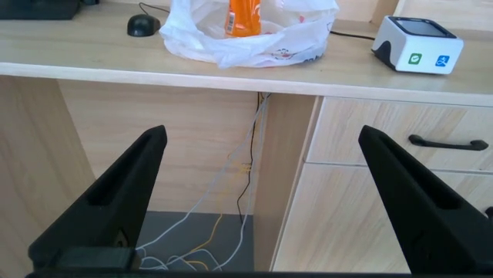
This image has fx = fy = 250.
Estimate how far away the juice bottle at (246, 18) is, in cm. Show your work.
Real size: about 6.1 cm
Endpoints: (226, 18), (259, 18)
Size in the image = 259 - 226 = 33 px
Depth = focal length * real size / size in the image = 250 * 6.1 / 33 = 46.2 cm
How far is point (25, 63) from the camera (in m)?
0.374
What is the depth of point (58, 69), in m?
0.375
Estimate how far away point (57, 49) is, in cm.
41.9
